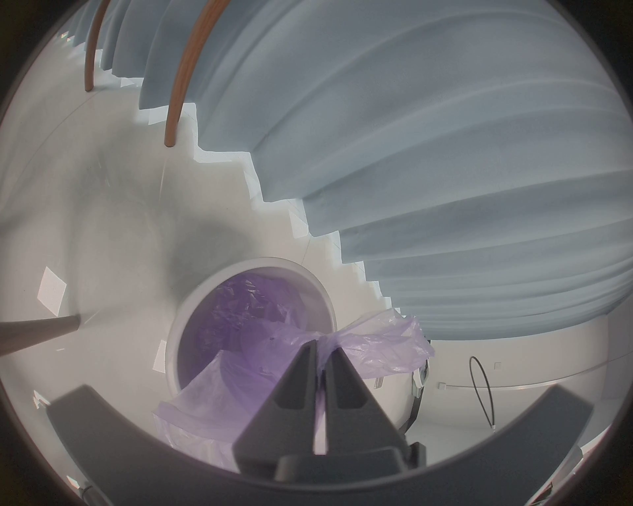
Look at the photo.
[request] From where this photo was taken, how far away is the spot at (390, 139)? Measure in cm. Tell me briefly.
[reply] From where the picture was taken, the spot at (390, 139) is about 24.7 centimeters away.
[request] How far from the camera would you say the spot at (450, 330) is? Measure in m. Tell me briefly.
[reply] The range from the camera to the spot at (450, 330) is 1.190 meters.
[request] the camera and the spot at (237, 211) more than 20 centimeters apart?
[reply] yep
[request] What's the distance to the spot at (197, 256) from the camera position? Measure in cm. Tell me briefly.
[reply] The range from the camera to the spot at (197, 256) is 32.6 centimeters.
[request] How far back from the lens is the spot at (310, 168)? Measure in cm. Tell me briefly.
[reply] The camera is separated from the spot at (310, 168) by 31.4 centimeters.
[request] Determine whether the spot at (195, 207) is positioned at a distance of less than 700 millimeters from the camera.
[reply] yep
